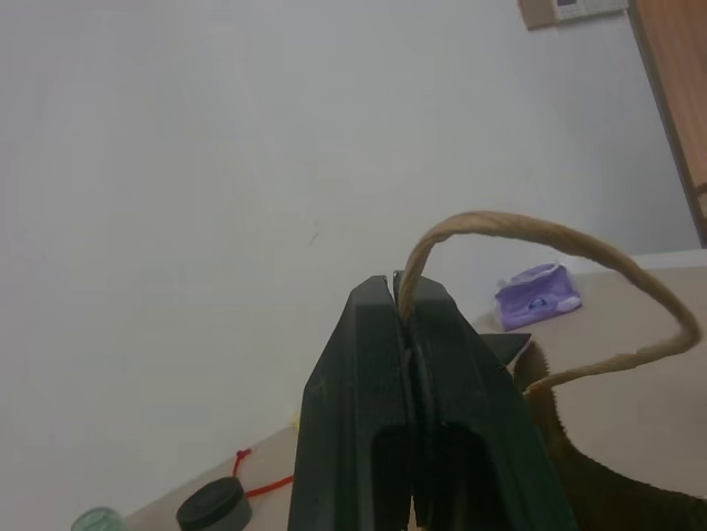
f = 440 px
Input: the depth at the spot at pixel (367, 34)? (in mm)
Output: About 784 mm
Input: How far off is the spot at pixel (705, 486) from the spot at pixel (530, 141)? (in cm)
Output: About 74 cm
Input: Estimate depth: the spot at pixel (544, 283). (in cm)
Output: About 69 cm
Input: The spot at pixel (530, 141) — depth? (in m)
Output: About 0.87 m
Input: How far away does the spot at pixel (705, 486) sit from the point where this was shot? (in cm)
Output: About 26 cm
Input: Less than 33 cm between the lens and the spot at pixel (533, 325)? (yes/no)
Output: No
